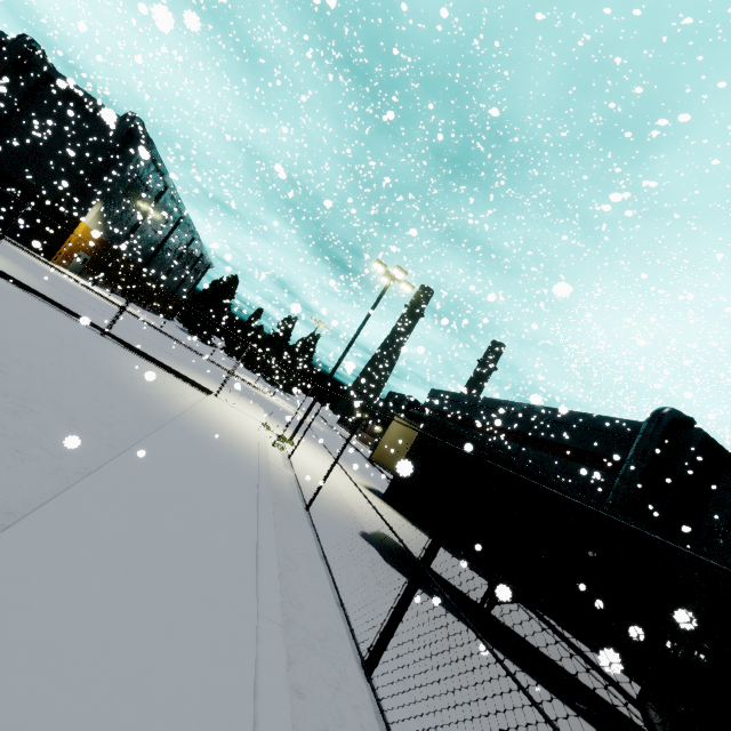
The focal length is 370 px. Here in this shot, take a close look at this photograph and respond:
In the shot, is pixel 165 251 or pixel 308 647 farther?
pixel 165 251

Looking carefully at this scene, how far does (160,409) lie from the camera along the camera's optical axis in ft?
33.6

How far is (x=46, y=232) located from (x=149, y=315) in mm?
14970

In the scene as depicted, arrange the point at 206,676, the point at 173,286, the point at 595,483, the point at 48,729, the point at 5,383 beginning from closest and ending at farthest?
the point at 48,729
the point at 206,676
the point at 5,383
the point at 595,483
the point at 173,286

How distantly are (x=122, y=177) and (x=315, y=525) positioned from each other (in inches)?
1720

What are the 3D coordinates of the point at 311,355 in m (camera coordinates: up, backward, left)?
(1.76, -66.19, 9.82)

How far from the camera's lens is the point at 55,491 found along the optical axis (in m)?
4.34

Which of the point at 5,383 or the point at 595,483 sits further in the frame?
the point at 595,483

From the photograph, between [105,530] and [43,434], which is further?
[43,434]

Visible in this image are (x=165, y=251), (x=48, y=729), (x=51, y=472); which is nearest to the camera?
(x=48, y=729)

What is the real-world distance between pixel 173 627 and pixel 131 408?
6.99m

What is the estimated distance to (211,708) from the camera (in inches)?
109

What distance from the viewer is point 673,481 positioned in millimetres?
18062

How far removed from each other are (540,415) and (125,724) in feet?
97.9

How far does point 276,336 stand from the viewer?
72.0 meters

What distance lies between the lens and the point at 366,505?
14.9 meters

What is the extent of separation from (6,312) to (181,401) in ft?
17.2

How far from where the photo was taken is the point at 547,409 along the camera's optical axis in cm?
2781

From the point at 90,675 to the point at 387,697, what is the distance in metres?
3.02

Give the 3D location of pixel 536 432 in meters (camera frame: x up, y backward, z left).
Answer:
(-5.09, -27.86, -13.02)

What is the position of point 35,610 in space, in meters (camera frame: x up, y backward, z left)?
(-1.81, -2.70, 2.44)

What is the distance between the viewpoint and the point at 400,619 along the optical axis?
14.7 feet

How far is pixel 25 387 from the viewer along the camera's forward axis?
6.55 meters
